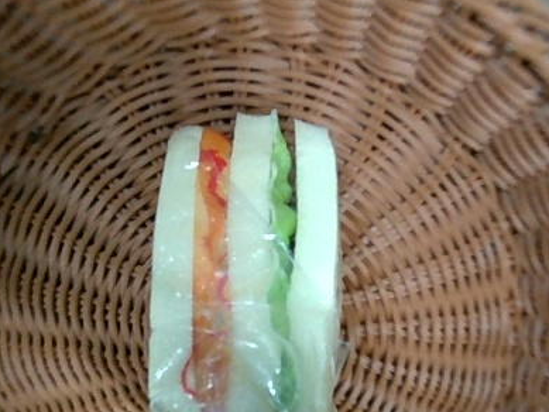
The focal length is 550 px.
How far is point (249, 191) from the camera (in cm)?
14.1
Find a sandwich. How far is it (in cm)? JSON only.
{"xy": [243, 319], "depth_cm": 13.0}
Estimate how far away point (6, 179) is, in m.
0.204
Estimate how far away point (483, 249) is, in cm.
21.0
